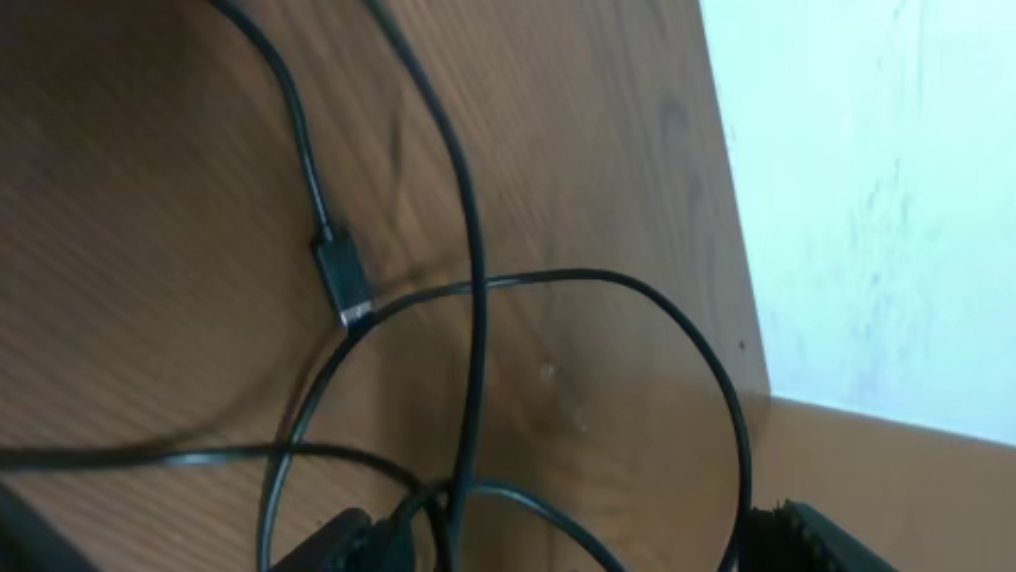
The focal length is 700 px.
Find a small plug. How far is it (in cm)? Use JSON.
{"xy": [334, 246], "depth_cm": 25.6}
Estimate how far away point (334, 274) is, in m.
0.26
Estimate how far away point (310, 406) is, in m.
0.26
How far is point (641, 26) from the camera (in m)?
0.44
